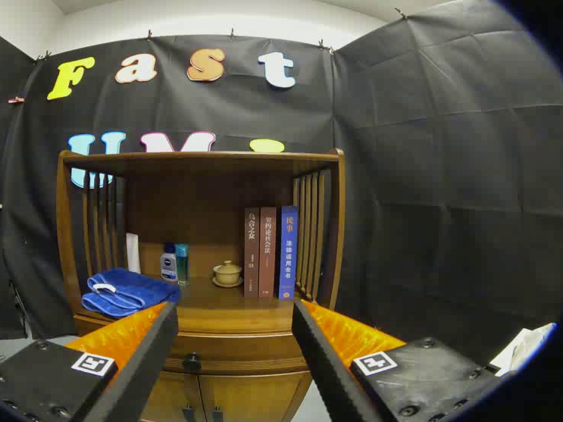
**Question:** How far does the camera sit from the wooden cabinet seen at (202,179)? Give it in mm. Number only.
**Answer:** 725

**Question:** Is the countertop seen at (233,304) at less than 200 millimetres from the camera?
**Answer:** No.

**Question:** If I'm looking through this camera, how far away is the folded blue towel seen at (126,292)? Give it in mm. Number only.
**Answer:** 428

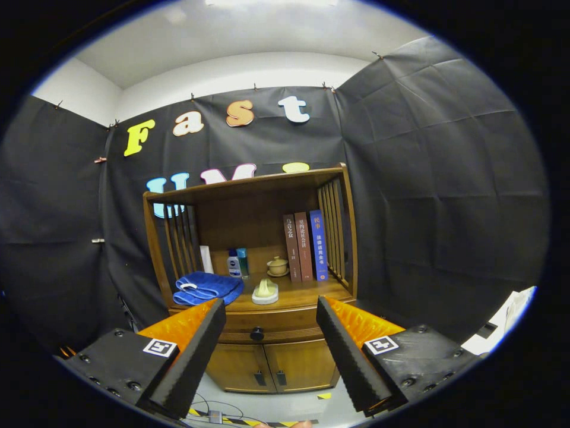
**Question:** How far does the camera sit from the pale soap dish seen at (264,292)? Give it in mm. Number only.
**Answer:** 498

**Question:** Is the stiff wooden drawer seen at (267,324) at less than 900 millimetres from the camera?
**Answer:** Yes.

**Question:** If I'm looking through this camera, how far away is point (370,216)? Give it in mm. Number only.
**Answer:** 1095

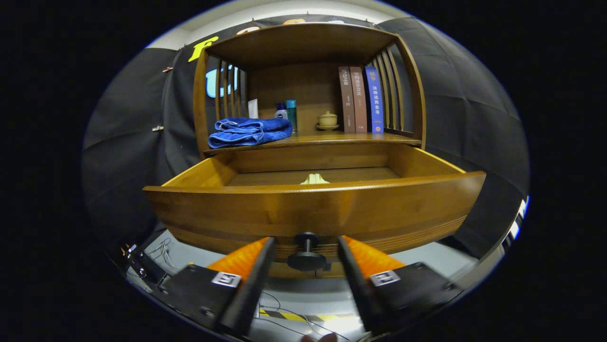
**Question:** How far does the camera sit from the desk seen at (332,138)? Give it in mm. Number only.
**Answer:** 335

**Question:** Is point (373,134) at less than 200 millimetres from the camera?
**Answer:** No.

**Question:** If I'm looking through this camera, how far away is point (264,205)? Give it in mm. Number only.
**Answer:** 130

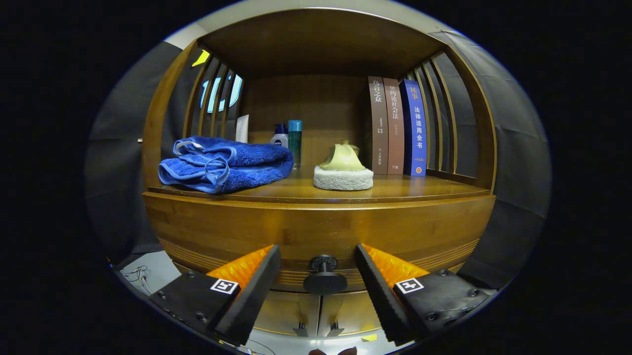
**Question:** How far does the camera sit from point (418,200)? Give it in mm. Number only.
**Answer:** 145

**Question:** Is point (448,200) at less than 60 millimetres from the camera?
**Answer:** No.

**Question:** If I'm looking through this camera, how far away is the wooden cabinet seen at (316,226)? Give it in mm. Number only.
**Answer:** 129

